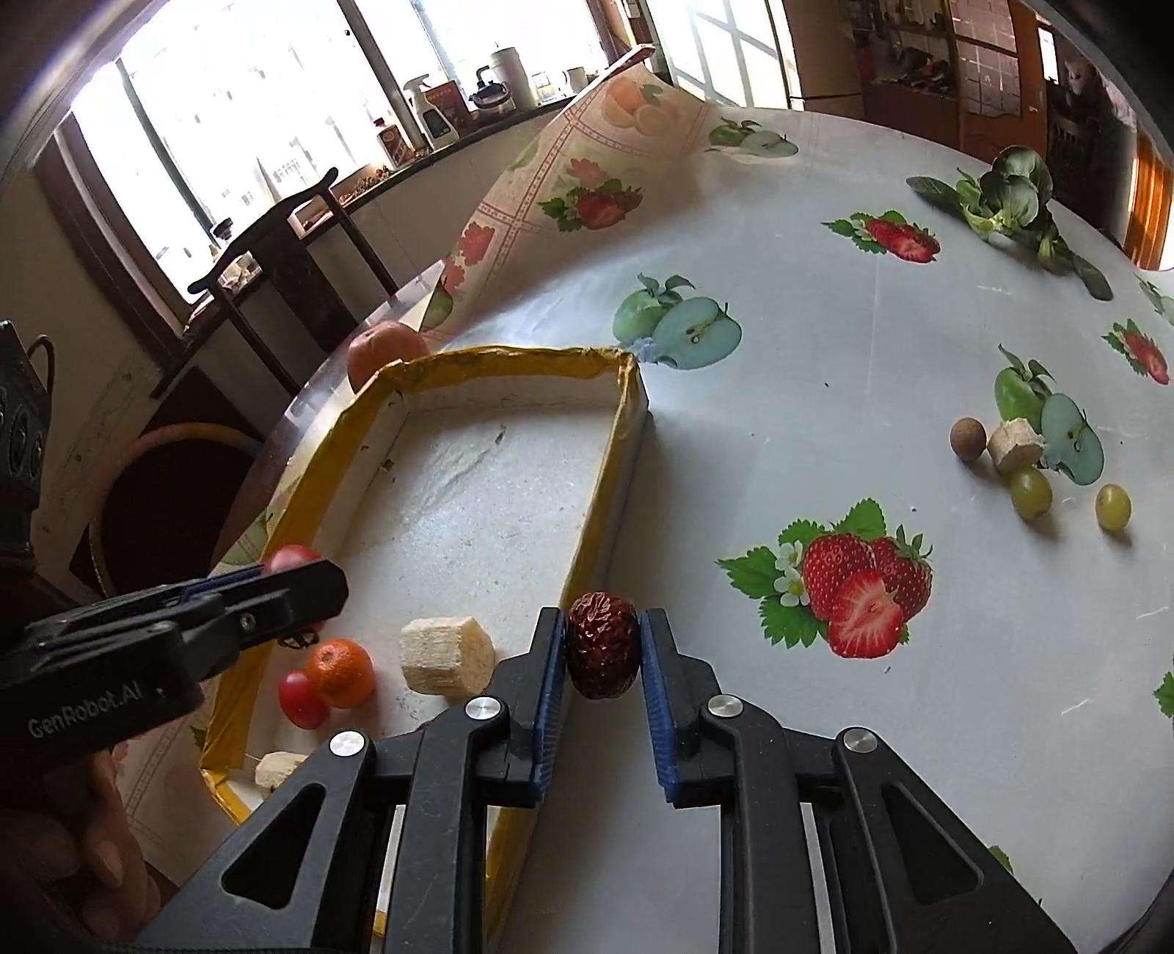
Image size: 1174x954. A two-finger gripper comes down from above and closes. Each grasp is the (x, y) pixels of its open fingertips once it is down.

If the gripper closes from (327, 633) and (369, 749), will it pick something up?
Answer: Yes

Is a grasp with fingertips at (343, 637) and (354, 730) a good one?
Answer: Yes

